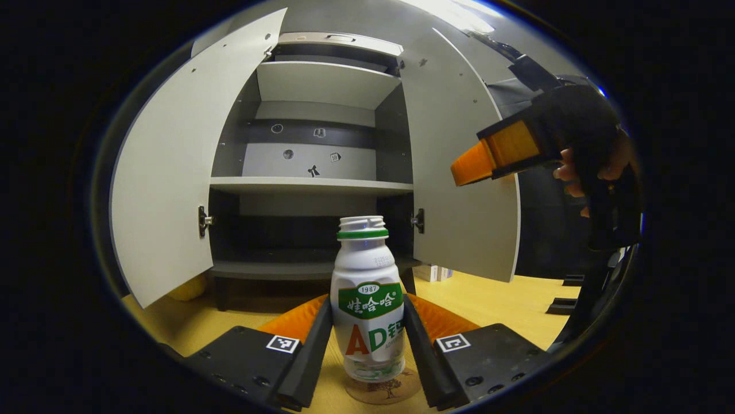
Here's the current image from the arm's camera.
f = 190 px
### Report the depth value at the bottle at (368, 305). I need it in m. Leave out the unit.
0.103

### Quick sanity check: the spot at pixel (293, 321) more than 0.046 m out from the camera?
yes

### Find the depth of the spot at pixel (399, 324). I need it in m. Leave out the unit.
0.107

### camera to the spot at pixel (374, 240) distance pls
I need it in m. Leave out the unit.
0.120

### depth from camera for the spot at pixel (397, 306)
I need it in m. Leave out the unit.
0.108

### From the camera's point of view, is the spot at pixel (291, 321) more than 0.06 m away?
yes

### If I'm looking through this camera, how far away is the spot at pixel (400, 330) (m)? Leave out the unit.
0.107

